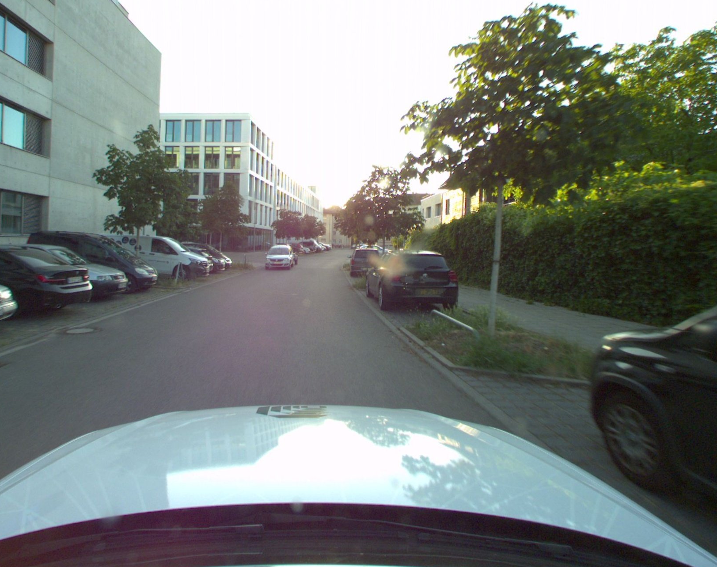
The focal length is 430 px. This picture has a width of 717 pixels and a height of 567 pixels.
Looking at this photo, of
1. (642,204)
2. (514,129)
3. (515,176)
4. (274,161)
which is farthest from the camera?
(274,161)

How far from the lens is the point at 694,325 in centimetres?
263

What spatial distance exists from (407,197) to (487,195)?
29.0 feet

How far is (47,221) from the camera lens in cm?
1716

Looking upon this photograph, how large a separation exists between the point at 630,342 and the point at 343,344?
14.2 feet

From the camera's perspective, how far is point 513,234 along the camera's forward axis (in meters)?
13.7

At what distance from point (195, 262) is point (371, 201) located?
777 centimetres

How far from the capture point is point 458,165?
7.05 metres

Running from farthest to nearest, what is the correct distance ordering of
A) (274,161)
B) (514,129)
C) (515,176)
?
(274,161), (515,176), (514,129)

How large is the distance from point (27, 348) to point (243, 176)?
163 ft

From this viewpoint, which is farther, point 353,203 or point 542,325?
point 353,203

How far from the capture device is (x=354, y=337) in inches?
295

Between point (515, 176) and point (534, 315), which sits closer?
point (515, 176)

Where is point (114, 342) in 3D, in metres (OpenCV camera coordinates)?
(-3.96, 0.97, 6.49)

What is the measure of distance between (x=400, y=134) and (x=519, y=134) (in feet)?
7.72

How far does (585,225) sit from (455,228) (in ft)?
26.0

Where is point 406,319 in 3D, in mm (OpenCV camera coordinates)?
(900, 697, 9142)

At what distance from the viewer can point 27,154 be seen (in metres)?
15.4

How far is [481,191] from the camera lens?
642cm

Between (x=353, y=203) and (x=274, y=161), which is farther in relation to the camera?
(x=274, y=161)

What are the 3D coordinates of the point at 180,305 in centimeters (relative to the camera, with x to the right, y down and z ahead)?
(-478, 60, 1091)

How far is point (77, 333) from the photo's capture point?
6.94 m

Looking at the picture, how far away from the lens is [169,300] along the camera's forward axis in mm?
11962
